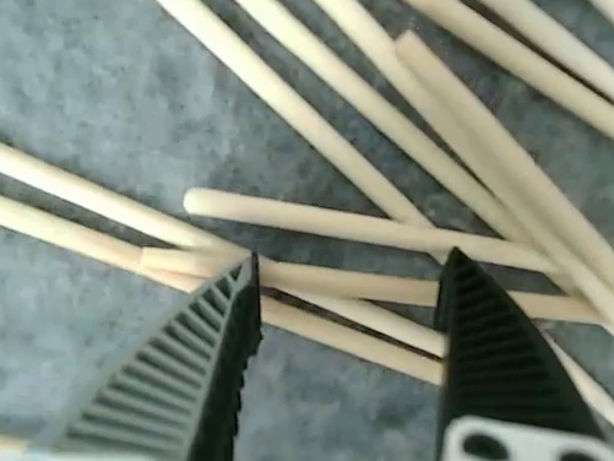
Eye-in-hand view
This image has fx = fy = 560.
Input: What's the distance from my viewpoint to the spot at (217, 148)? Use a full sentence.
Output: The spot at (217, 148) sits 11.6 centimetres from the camera.
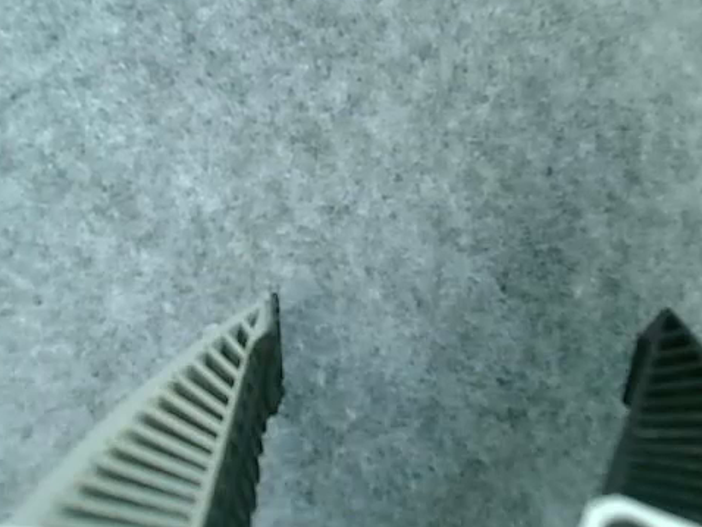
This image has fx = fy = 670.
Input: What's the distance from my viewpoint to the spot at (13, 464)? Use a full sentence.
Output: The spot at (13, 464) sits 13.5 centimetres from the camera.
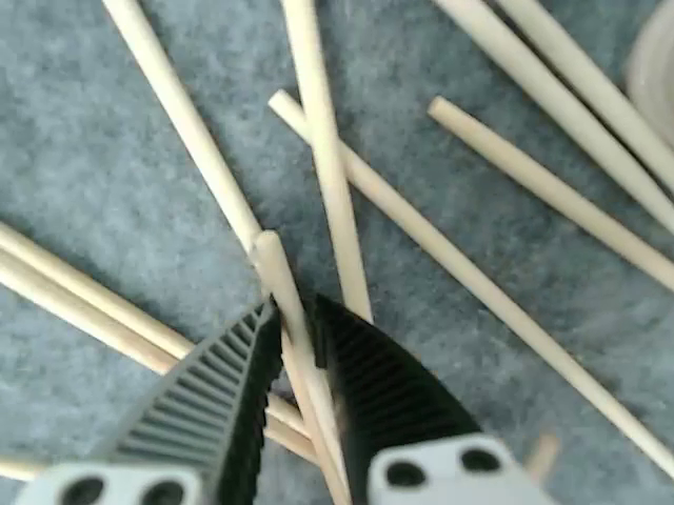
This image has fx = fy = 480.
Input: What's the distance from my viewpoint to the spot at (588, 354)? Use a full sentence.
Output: The spot at (588, 354) sits 13.3 centimetres from the camera.
